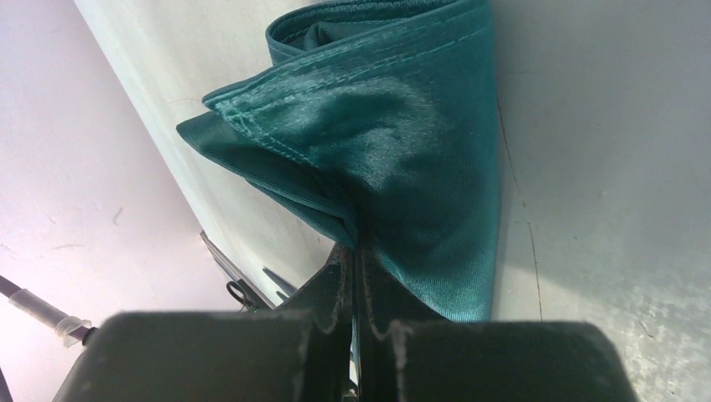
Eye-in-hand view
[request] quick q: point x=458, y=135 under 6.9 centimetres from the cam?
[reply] no
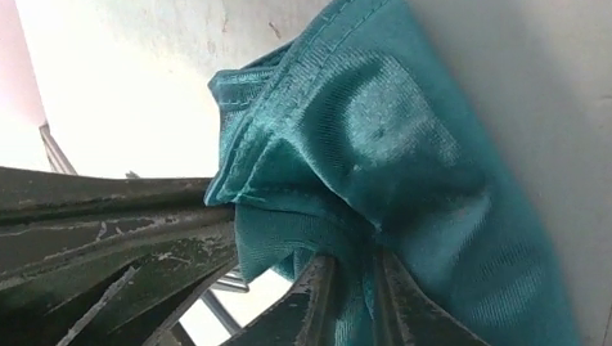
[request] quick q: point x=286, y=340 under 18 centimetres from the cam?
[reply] yes
